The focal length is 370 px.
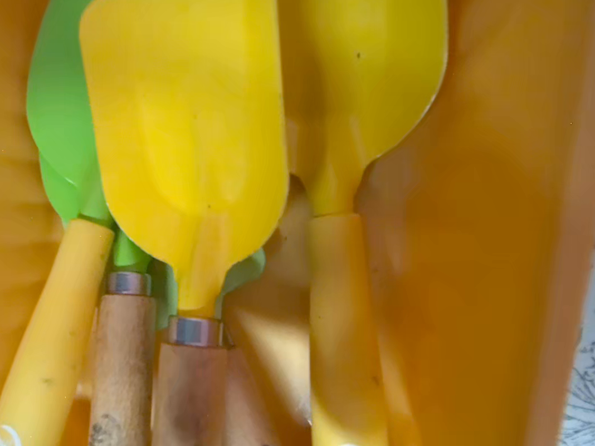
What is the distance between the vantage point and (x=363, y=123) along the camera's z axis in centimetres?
12.8

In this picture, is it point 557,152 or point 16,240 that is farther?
point 16,240

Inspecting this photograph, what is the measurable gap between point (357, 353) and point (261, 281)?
0.043 meters

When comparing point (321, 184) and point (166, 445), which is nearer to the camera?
point (166, 445)

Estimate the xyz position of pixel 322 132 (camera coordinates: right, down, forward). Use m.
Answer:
(0.006, -0.026, 0.128)

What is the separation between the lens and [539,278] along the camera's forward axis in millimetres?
87

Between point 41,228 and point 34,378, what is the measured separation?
0.192ft

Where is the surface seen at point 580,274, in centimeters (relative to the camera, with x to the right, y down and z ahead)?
(4.9, 0.9, 8.2)

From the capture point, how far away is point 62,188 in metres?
0.127

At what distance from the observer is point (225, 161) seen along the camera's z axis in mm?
106

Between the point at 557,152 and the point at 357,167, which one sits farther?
the point at 357,167

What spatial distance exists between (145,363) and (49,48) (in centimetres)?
10.6

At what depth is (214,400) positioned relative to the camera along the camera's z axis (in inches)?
4.14

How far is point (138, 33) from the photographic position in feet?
0.338

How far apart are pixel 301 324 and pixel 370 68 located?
84mm

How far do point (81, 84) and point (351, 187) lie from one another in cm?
9.5

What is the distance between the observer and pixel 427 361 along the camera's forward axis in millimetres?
127

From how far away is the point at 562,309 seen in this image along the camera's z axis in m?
0.083

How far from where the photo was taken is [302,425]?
0.483 feet

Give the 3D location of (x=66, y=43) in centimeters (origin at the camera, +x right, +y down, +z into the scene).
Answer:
(-7.6, -5.6, 11.5)

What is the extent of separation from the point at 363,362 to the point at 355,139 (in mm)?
65
